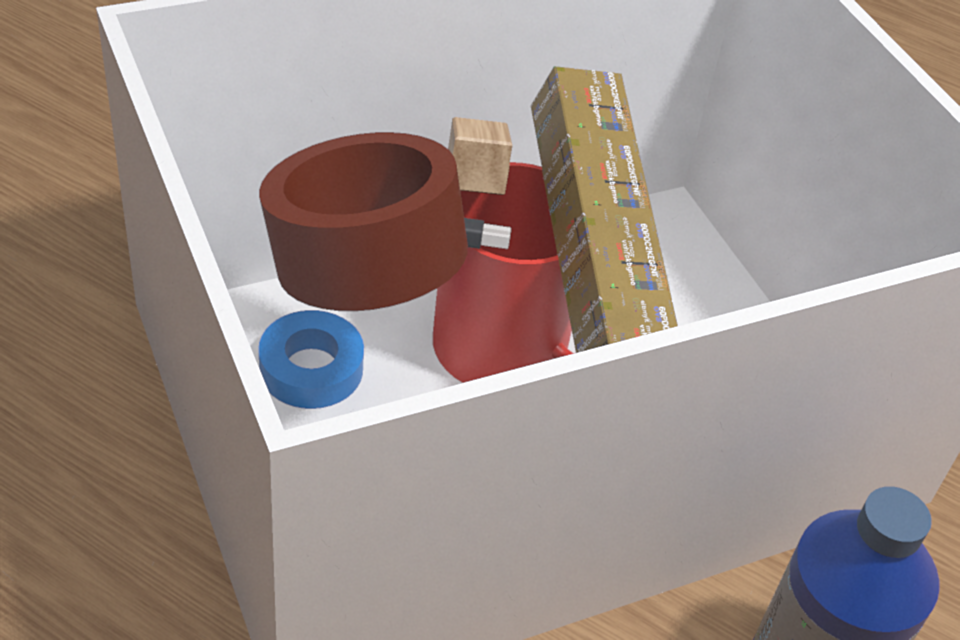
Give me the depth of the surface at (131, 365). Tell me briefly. I'd estimate 32 in.
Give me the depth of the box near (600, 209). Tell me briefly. I'd estimate 29 in.
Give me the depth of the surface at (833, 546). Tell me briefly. I'd estimate 25 in.
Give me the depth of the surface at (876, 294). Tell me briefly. I'd estimate 24 in.
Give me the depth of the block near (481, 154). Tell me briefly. I'd estimate 30 in.
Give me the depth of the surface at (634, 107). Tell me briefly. I'd estimate 35 in.
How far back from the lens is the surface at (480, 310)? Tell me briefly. Close to 31 in.
